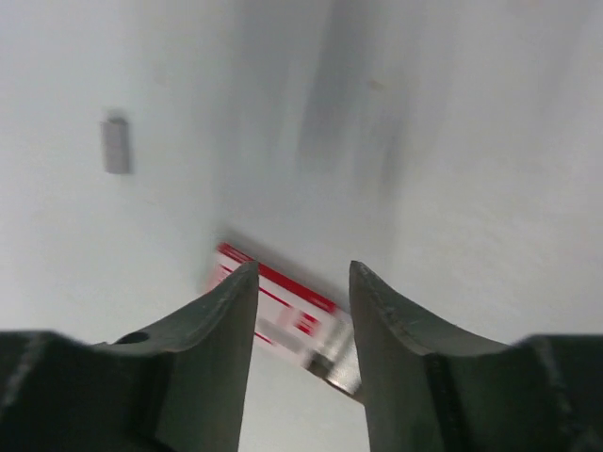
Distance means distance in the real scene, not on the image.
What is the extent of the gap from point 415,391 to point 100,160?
19.8cm

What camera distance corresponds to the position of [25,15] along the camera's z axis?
182mm

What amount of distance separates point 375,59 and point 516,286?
4.53 inches

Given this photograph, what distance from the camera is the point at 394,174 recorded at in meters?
0.16

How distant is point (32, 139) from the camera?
0.675 ft

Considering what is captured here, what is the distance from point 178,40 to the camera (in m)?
0.17

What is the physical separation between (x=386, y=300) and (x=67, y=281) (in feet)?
0.72

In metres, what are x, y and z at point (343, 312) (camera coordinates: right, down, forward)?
(0.019, 0.042, 0.185)

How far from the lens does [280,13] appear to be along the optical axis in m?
0.15

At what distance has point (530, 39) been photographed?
132mm

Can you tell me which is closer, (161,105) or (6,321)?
(161,105)

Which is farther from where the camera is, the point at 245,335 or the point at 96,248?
the point at 96,248

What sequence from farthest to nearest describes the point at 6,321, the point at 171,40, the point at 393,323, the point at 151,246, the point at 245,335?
the point at 6,321 → the point at 151,246 → the point at 171,40 → the point at 245,335 → the point at 393,323

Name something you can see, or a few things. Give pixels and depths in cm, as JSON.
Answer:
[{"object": "red-and-white box", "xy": [287, 315], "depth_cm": 18.4}]

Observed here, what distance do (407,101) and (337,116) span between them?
1.15 inches

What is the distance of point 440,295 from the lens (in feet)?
0.56

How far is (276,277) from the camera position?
7.34 inches

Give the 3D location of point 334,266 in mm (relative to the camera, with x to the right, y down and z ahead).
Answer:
(14, 19, 181)
